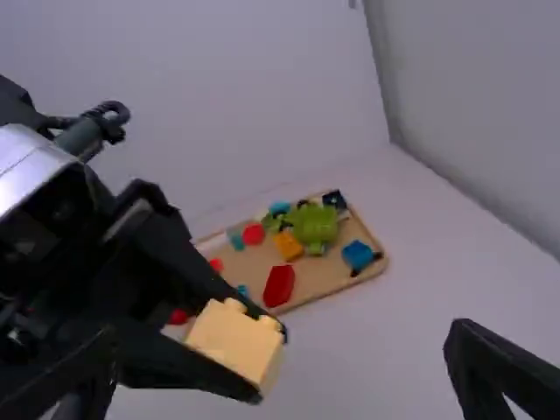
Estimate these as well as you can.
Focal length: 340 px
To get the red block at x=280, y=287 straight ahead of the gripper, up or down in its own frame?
Down.
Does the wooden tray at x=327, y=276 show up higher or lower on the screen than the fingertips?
Higher.
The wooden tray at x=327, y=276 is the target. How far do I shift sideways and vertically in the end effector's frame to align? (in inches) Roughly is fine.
3 in to the right; 9 in down.
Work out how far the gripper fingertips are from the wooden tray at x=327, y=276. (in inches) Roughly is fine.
About 16 in.
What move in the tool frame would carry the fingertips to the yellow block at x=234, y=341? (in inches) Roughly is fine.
1 in to the left; 1 in down; 1 in forward.
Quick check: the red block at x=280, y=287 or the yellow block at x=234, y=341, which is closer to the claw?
The yellow block.
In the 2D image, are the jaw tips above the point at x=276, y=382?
Yes.
